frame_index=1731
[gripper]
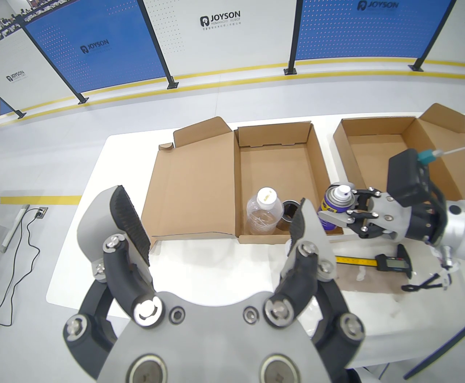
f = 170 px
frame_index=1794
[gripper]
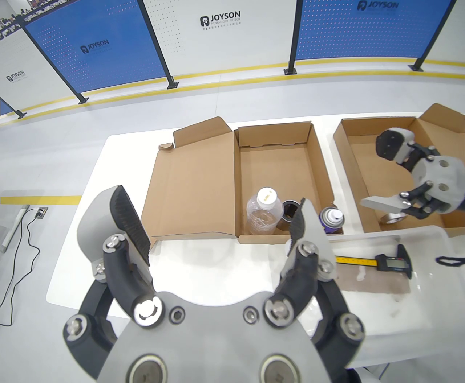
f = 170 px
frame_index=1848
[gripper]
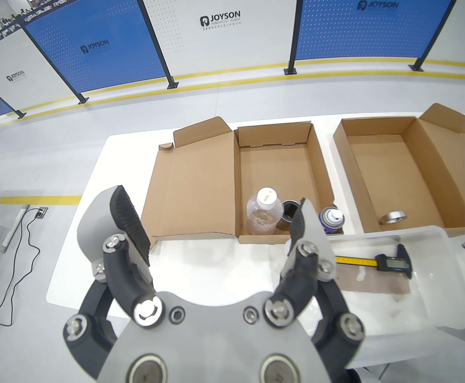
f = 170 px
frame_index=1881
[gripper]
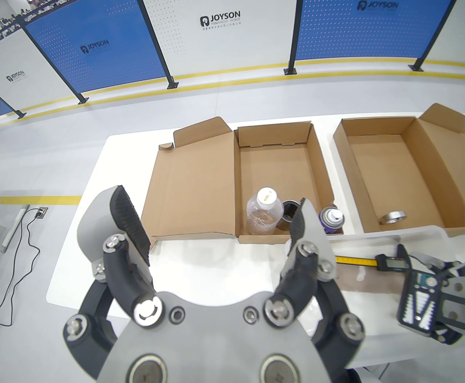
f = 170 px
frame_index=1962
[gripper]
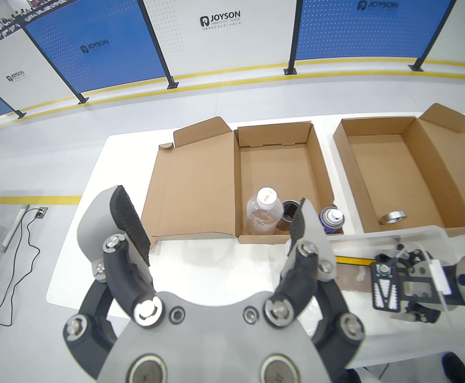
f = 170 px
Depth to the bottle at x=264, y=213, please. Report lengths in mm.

296 millimeters

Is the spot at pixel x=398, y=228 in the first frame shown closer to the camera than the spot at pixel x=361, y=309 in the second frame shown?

Yep

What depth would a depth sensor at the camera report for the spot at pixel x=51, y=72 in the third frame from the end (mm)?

2120 millimeters

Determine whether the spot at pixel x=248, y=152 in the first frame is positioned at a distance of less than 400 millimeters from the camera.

Nope

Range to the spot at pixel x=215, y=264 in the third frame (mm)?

412 millimeters

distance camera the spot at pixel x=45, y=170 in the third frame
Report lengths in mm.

1846 millimeters

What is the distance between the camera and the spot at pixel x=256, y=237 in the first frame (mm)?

363 millimeters

